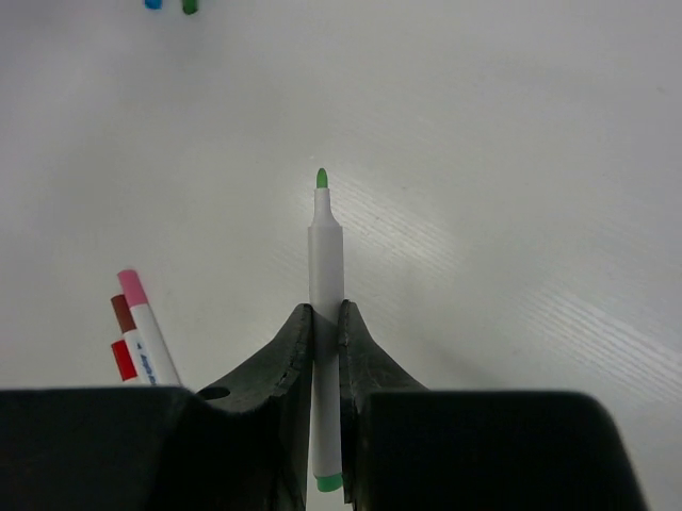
Q1. Tell me the distance between the surface at (x=433, y=283) and the surface at (x=55, y=45). Give it in millimetres. Reply in plain English.
A1. Looks like 391 millimetres.

Q2. How distant is the surface at (x=390, y=59) from the surface at (x=15, y=141) in millimetres? Reply in plain English.
A2. It's about 340 millimetres.

Q3. the camera and the surface at (x=55, y=45) less than 200 millimetres apart?
A3. No.

Q4. What is the distance between the camera and the surface at (x=433, y=283) in millimetres? Reply in plain English.
A4. Maybe 253 millimetres.

Q5. What's the distance to the surface at (x=390, y=59) from the camera position in millimetres? Reply in plain English.
A5. Somewhere near 278 millimetres.

